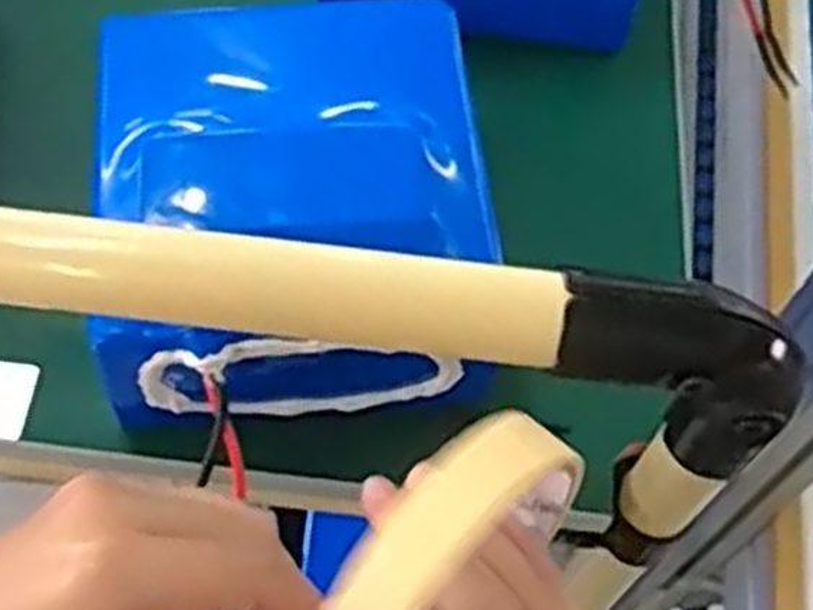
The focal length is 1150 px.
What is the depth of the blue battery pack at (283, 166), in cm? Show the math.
Endpoints: (289, 4), (289, 419)
Real size: about 15.5 cm
Apparent size = 419 - 4 = 415 px
Depth = focal length * real size / apparent size = 1150 * 15.5 / 415 = 43.0 cm
